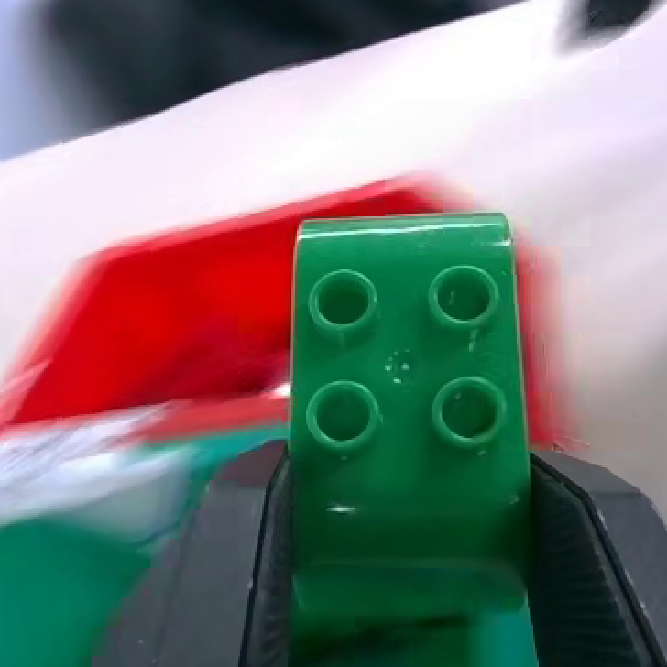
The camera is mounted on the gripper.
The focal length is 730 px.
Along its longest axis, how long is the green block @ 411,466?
5.3 centimetres
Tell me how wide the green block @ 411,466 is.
2.9 centimetres
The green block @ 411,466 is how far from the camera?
8.8 centimetres
